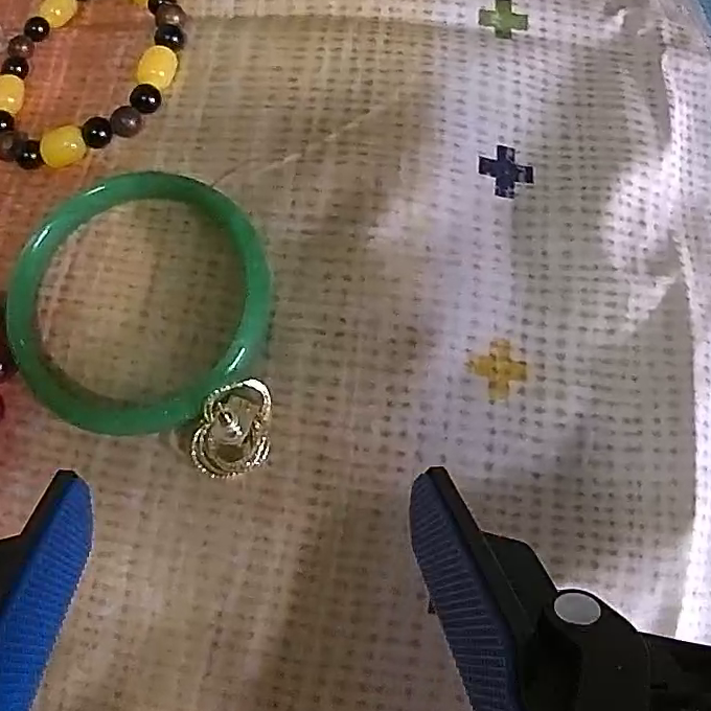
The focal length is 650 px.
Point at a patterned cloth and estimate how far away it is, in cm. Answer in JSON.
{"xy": [649, 119], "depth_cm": 16.1}
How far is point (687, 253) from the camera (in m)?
0.15
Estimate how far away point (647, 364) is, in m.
0.14
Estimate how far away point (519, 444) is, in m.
0.14
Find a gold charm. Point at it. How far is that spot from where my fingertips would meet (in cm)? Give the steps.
Where the fingertips would meet: at (266, 508), depth: about 12.9 cm
Gold charm: at (231, 440), depth: about 15.3 cm
Ahead = object depth - fingertip depth = 15.3 - 12.9 = 2.4 cm
Right of the fingertips: about -0.8 cm
Down from the fingertips: about -1.0 cm
Distance = sqrt(ahead^2 + right^2 + down^2) = sqrt(2.4^2 + (-0.8)^2 + (-1.0)^2) = 2.7 cm
